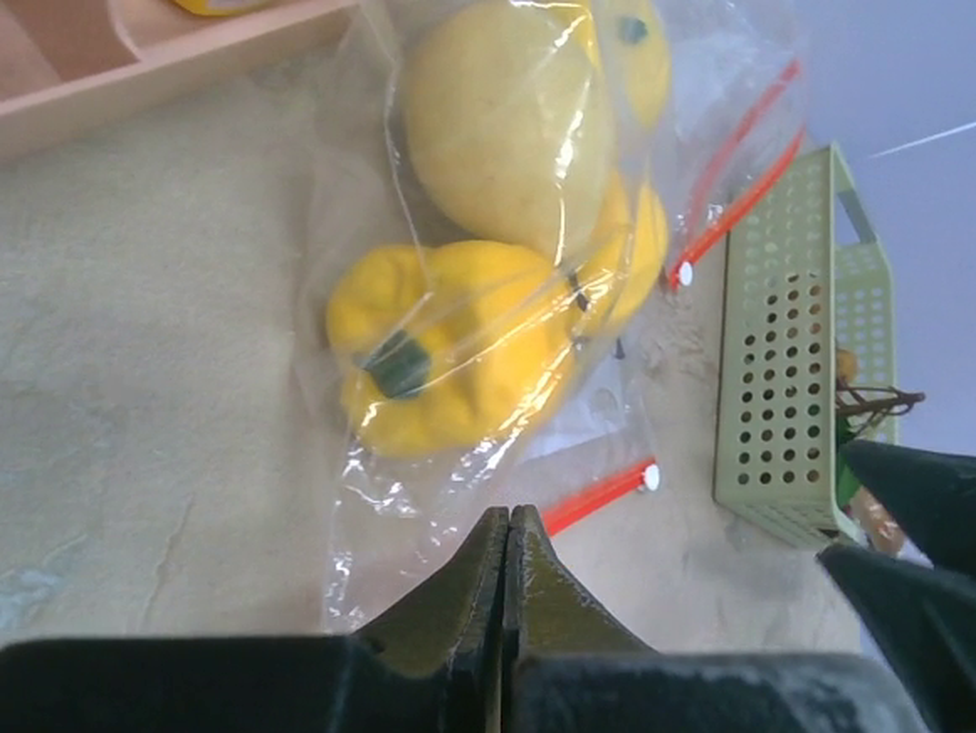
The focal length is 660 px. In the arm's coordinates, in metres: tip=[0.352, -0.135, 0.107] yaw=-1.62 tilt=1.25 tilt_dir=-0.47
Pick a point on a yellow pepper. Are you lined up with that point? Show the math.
Yellow pepper: pixel (449, 337)
Where the gripper would land if lowered straight down: (286, 528)
Error right in the image ~ 0.010 m
Error up in the image ~ 0.054 m
Image right, in the arm's axes = (cos(yaw), sin(yaw)) = (cos(-1.62), sin(-1.62)) = (-0.049, -0.999)
Image up, in the arm's axes = (-sin(yaw), cos(yaw)) = (0.999, -0.049)
Move = error right * image right + error up * image up = 0.010 * (-0.049, -0.999) + 0.054 * (0.999, -0.049) = (0.053, -0.013) m
Goal = tip + move = (0.352, -0.135) + (0.053, -0.013) = (0.405, -0.148) m
Distance to move = sqrt(0.053**2 + (-0.013)**2) = 0.055 m
Lined up (within 0.02 m)? 0.055 >= 0.02, so no
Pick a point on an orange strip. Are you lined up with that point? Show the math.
Orange strip: pixel (617, 486)
Where the gripper would land if lowered straight down: (286, 528)
Error right in the image ~ 0.189 m
Error up in the image ~ 0.028 m
Image right, in the arm's axes = (cos(yaw), sin(yaw)) = (cos(-1.62), sin(-1.62)) = (-0.049, -0.999)
Image up, in the arm's axes = (-sin(yaw), cos(yaw)) = (0.999, -0.049)
Move = error right * image right + error up * image up = 0.189 * (-0.049, -0.999) + 0.028 * (0.999, -0.049) = (0.019, -0.190) m
Goal = tip + move = (0.352, -0.135) + (0.019, -0.190) = (0.371, -0.325) m
Distance to move = sqrt(0.019**2 + (-0.190)**2) = 0.191 m
Lined up (within 0.02 m)? 0.191 >= 0.02, so no
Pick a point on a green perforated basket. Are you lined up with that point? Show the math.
Green perforated basket: pixel (803, 293)
Where the gripper would land if lowered straight down: (286, 528)
Error right in the image ~ 0.334 m
Error up in the image ~ 0.170 m
Image right, in the arm's axes = (cos(yaw), sin(yaw)) = (cos(-1.62), sin(-1.62)) = (-0.049, -0.999)
Image up, in the arm's axes = (-sin(yaw), cos(yaw)) = (0.999, -0.049)
Move = error right * image right + error up * image up = 0.334 * (-0.049, -0.999) + 0.170 * (0.999, -0.049) = (0.153, -0.342) m
Goal = tip + move = (0.352, -0.135) + (0.153, -0.342) = (0.505, -0.477) m
Distance to move = sqrt(0.153**2 + (-0.342)**2) = 0.375 m
Lined up (within 0.02 m)? 0.375 >= 0.02, so no
